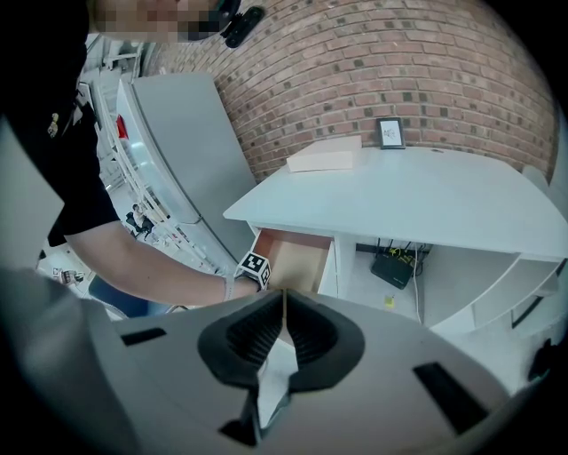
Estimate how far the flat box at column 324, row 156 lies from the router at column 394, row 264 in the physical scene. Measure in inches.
29.2 inches.
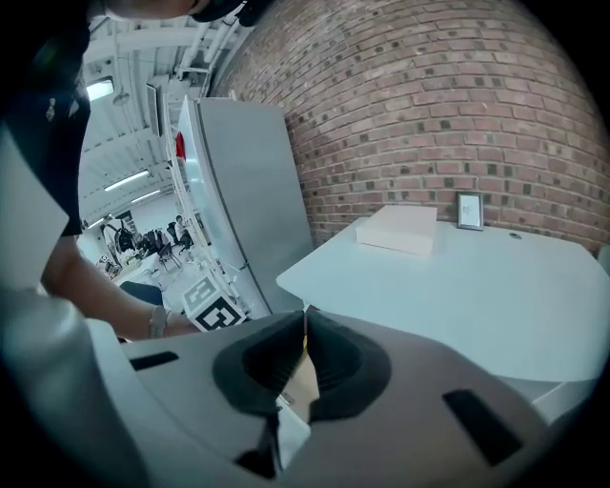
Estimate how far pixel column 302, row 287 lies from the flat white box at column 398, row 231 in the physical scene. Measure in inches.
12.6 inches.
